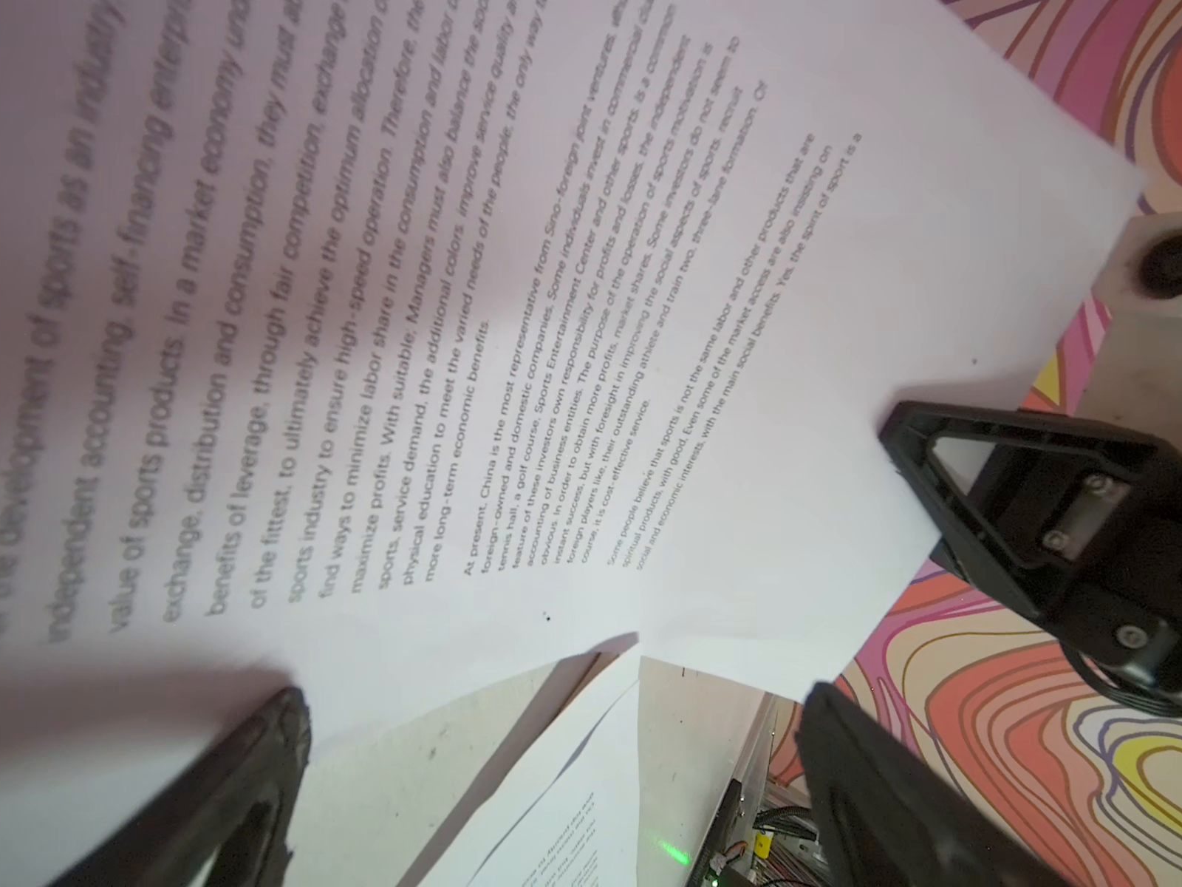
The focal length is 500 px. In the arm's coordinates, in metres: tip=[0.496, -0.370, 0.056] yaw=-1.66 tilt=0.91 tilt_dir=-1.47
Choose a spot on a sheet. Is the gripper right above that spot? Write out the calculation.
Sheet: at (374, 340)
Going straight down, the gripper lands at: (410, 635)
Gap right in the image ~ -0.002 m
Gap up in the image ~ 0.064 m
Image right, in the arm's axes = (cos(yaw), sin(yaw)) = (cos(-1.66), sin(-1.66)) = (-0.089, -0.996)
Image up, in the arm's axes = (-sin(yaw), cos(yaw)) = (0.996, -0.089)
Move = gap right * image right + gap up * image up = -0.002 * (-0.089, -0.996) + 0.064 * (0.996, -0.089) = (0.064, -0.004) m
Goal = tip + move = (0.496, -0.370) + (0.064, -0.004) = (0.560, -0.374) m
Distance to move = sqrt(0.064**2 + (-0.004)**2) = 0.064 m
Lined up (within 0.02 m)? 0.064 >= 0.02, so no
